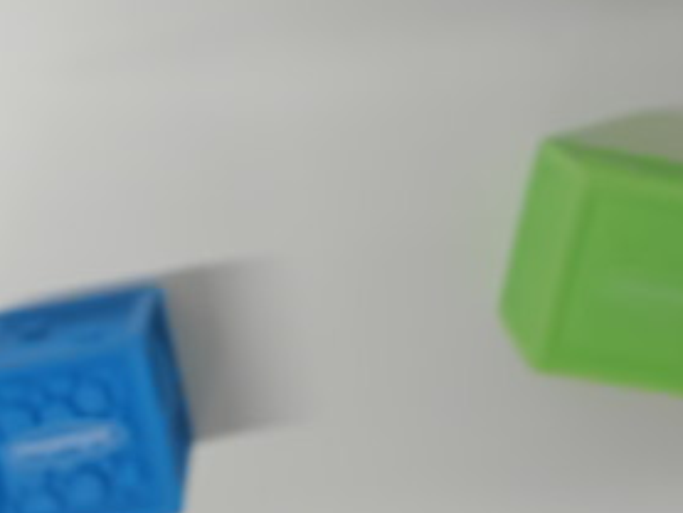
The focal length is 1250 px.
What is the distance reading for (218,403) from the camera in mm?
384

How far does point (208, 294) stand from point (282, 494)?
69 mm

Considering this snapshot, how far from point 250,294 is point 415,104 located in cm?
7.5

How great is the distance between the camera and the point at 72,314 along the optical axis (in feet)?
1.194

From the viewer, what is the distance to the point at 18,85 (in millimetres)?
360

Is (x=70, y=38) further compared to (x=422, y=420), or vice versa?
(x=422, y=420)

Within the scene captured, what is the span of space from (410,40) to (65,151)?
4.13 inches

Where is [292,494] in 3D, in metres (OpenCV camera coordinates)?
(-0.016, 0.076, 0.392)

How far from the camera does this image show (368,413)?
1.269 ft

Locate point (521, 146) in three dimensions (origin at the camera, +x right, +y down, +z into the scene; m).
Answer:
(0.053, -0.032, 0.369)

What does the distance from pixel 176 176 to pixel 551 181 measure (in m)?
0.108

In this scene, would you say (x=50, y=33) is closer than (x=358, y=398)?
Yes

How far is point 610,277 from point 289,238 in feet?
0.322

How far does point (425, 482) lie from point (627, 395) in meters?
0.069

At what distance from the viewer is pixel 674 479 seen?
15.57 inches

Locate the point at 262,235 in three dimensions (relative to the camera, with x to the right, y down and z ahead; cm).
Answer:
(-2.4, -0.6, 37.3)

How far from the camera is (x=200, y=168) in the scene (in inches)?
14.48

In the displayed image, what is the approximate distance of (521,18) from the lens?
361mm

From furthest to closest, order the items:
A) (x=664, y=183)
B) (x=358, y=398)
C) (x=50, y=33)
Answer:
(x=358, y=398), (x=50, y=33), (x=664, y=183)

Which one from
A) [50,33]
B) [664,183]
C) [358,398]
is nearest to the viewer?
[664,183]

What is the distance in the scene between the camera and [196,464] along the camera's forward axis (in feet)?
1.277

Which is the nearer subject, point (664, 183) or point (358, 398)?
point (664, 183)

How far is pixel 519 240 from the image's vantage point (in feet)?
1.215
